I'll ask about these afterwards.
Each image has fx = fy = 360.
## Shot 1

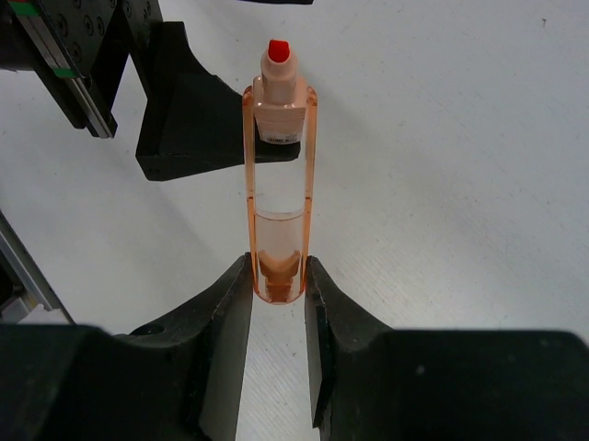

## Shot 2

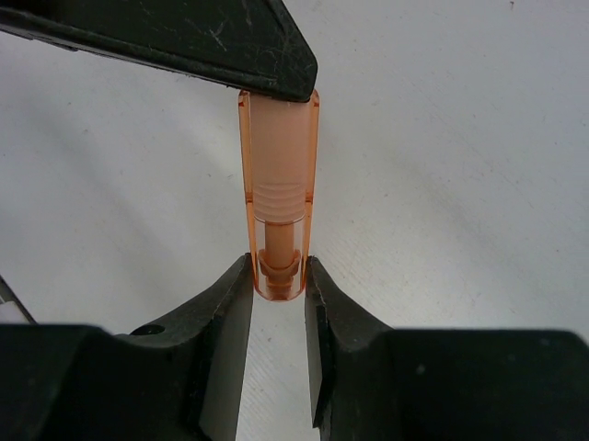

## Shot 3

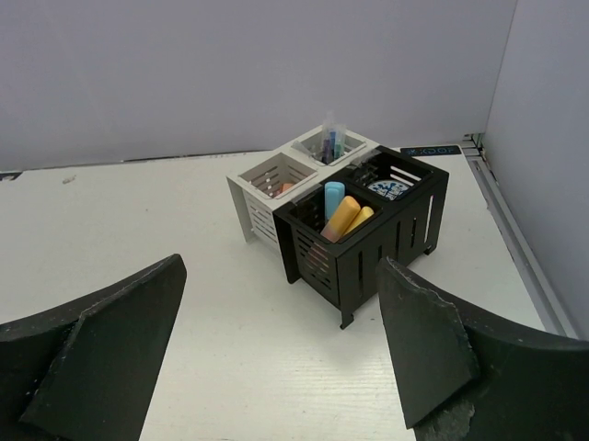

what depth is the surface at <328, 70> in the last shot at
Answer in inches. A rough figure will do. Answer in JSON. {"value_in": 27}
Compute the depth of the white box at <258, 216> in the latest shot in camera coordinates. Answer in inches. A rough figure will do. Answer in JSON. {"value_in": 20}
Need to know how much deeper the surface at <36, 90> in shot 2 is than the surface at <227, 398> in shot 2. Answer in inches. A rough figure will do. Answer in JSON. {"value_in": 10}
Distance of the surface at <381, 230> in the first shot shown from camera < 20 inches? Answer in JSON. {"value": true}
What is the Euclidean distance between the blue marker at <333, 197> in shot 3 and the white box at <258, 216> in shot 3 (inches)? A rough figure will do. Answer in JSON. {"value_in": 5}
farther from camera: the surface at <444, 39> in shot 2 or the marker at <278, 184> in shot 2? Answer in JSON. {"value": "surface at <444, 39> in shot 2"}
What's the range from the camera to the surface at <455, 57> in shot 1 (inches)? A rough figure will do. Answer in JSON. {"value_in": 14}
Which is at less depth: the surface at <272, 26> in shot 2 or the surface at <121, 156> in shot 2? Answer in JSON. {"value": "surface at <272, 26> in shot 2"}
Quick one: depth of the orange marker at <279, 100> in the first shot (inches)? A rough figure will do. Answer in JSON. {"value_in": 5}
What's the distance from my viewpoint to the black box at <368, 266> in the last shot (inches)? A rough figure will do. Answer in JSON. {"value_in": 16}
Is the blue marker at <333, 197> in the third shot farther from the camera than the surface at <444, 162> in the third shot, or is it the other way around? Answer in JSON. {"value": "surface at <444, 162> in the third shot"}
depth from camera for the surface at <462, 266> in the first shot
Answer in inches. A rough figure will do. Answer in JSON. {"value_in": 12}
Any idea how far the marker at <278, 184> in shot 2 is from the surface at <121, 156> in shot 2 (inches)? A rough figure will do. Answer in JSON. {"value_in": 10}
